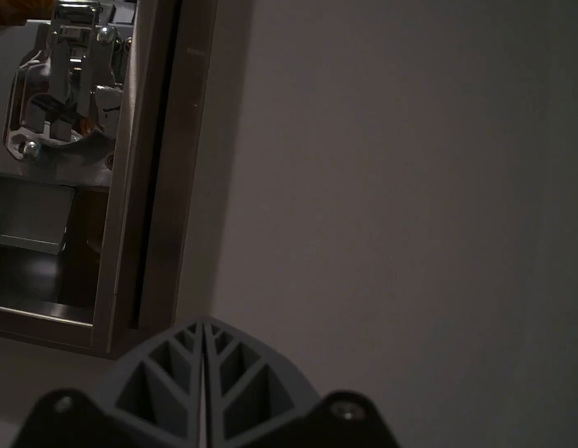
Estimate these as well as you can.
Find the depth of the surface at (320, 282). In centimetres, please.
27.4 cm
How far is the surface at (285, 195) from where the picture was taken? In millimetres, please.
269 mm
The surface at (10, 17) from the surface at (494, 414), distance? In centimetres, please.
44.3 cm
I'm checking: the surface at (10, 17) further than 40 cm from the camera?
No
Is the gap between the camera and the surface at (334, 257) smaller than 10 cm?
No
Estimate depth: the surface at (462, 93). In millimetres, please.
282 mm
